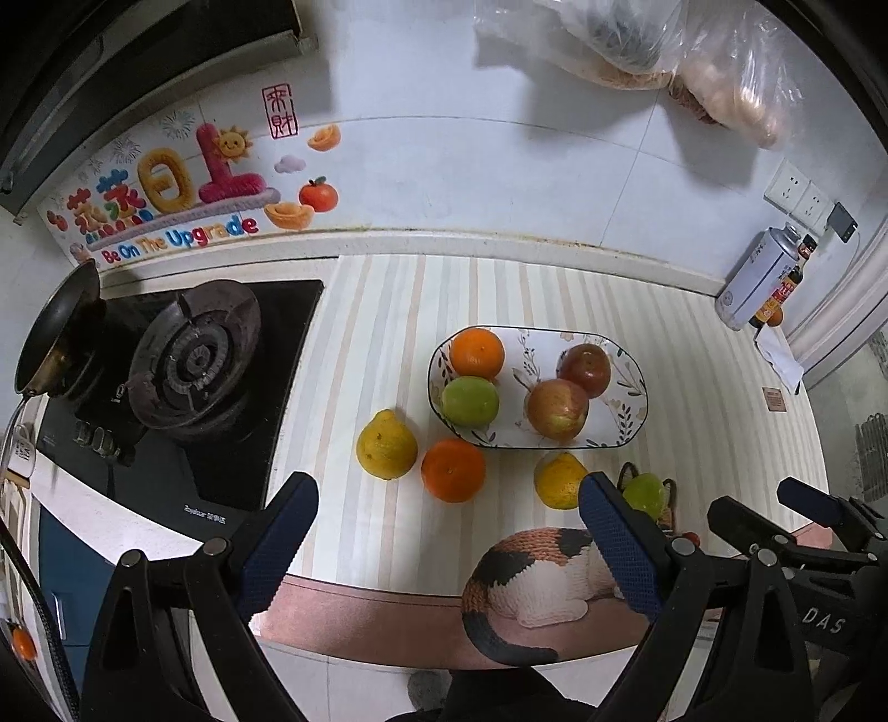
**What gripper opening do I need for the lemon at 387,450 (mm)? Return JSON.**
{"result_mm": 60}

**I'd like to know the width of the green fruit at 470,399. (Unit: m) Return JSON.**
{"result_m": 0.059}

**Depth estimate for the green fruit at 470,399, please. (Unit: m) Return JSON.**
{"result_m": 0.340}

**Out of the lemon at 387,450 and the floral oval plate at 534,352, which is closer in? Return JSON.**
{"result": "lemon"}

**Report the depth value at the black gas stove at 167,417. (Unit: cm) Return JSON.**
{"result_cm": 33.6}

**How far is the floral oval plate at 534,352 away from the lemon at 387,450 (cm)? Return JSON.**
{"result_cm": 22.7}

